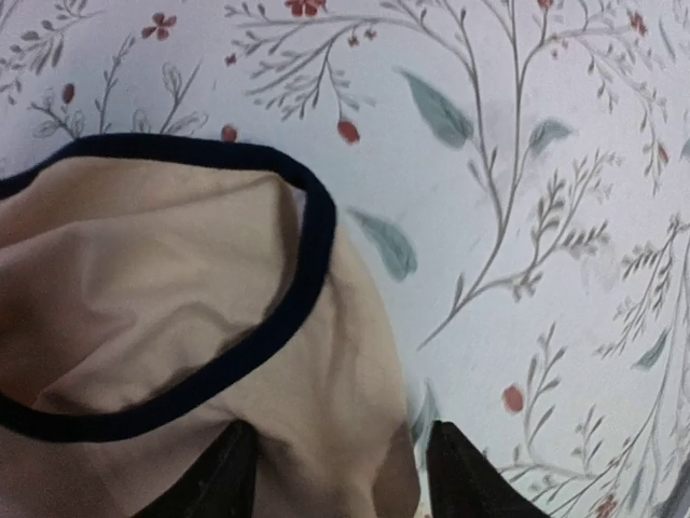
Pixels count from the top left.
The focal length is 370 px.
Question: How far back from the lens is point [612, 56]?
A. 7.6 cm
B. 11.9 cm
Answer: B

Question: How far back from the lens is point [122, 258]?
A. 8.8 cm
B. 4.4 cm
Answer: A

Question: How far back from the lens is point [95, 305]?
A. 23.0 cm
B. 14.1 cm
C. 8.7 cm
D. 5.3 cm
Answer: C

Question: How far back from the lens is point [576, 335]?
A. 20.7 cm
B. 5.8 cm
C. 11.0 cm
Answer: C

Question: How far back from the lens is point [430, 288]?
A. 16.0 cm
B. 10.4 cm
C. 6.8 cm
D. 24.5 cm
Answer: B

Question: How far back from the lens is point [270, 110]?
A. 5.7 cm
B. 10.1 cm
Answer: B

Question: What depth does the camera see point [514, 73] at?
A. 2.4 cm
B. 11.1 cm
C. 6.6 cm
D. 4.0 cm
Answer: B

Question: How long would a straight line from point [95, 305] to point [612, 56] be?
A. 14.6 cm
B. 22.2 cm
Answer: B

